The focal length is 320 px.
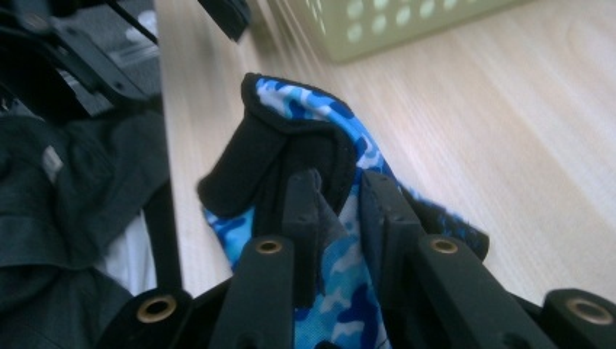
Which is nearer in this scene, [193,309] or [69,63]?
[193,309]

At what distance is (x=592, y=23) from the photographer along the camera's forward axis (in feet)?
0.617

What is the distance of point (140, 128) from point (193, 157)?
0.542ft

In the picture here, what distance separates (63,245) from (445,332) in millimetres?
278

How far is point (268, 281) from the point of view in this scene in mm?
58

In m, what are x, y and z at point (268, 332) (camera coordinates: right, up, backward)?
(-0.006, -0.023, -0.046)

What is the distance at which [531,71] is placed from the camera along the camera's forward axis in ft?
0.586

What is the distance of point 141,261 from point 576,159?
29.0 cm

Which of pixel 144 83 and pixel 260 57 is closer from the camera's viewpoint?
pixel 260 57

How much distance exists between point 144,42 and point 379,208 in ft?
4.858

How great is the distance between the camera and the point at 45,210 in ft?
0.813

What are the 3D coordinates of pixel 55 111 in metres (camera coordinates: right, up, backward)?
(-0.358, 0.090, -0.447)

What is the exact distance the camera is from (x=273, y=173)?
0.383 ft

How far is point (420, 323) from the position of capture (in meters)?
0.063

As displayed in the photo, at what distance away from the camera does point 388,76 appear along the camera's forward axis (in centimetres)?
19.1

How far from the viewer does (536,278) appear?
0.430 ft

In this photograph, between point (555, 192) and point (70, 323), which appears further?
point (70, 323)

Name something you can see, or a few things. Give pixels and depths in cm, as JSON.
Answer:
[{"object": "glove", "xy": [291, 156], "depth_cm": 11.5}, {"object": "basket", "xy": [392, 25], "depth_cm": 18.4}]
